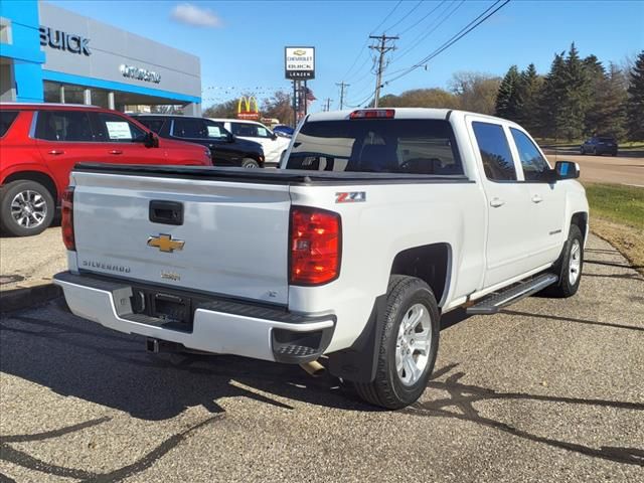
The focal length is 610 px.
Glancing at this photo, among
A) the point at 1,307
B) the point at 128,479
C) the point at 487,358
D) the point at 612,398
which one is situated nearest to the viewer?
the point at 128,479

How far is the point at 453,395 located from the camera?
4105 millimetres

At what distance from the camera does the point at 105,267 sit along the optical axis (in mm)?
3840

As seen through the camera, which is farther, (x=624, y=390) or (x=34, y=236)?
(x=34, y=236)

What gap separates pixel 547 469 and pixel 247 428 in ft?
5.54

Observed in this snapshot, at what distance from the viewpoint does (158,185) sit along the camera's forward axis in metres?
3.51

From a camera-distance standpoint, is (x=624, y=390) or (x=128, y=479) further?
(x=624, y=390)

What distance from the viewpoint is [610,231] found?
11.1 meters

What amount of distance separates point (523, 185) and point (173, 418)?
3444 mm

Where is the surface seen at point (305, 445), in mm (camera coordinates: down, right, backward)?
(1146, -93, -3414)

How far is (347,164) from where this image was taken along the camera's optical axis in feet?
17.2

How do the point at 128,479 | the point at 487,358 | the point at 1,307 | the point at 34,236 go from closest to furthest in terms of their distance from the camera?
the point at 128,479 → the point at 487,358 → the point at 1,307 → the point at 34,236

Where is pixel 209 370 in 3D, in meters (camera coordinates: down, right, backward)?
(0.96, -0.83, -4.51)

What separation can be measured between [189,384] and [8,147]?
237 inches

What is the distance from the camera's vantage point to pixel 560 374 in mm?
4480

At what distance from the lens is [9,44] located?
19.1m

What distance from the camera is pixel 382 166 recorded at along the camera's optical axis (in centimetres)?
514

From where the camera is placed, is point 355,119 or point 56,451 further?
point 355,119

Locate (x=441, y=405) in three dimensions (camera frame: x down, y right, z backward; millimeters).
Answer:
(1069, 779, -3969)

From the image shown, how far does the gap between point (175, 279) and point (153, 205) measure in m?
0.44

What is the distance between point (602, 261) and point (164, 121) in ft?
33.1

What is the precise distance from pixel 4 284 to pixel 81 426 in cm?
327

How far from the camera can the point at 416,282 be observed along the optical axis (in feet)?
12.4
